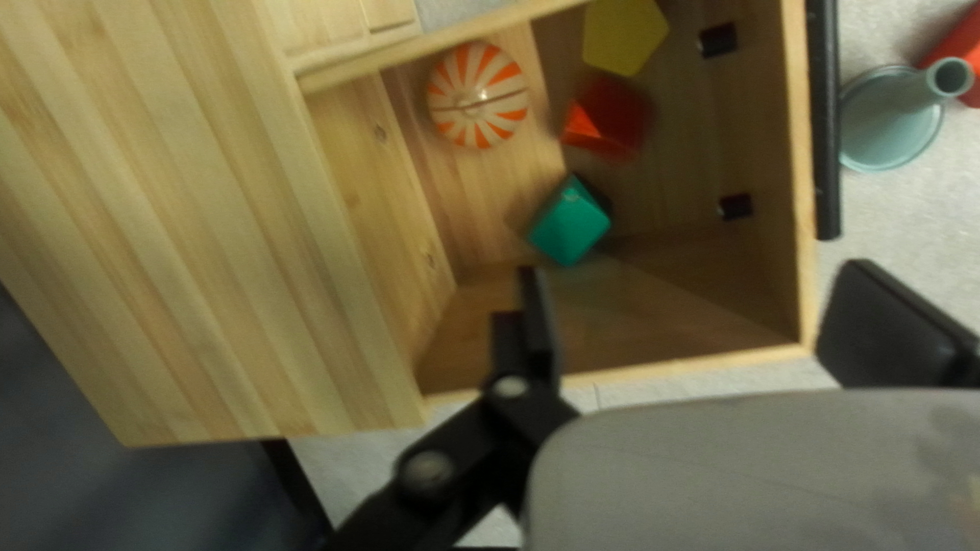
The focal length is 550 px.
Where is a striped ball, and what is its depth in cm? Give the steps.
Location: (476, 95)
Edge pixels: (431, 119), (523, 73)
Apparent size = √((523 − 431)² + (119 − 73)²) = 103 px
Real size ≈ 5.4 cm
Depth = focal length × real size ÷ apparent size = 550 × 5.4 ÷ 103 = 28.8 cm
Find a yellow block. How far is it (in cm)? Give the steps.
Location: (625, 35)
Edge pixels: (583, 38), (664, 38)
Apparent size = 664 − 583 = 81 px
Real size ≈ 4.1 cm
Depth = focal length × real size ÷ apparent size = 550 × 4.1 ÷ 81 = 27.8 cm
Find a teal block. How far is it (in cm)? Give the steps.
Location: (570, 222)
Edge pixels: (543, 253), (594, 196)
Apparent size = √((594 − 543)² + (253 − 196)²) = 76 px
Real size ≈ 4.5 cm
Depth = focal length × real size ÷ apparent size = 550 × 4.5 ÷ 76 = 32.6 cm
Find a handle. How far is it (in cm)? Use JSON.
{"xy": [827, 123], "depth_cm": 23.2}
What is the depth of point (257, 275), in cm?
23.2
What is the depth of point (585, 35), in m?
0.28
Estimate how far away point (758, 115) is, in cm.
21.7
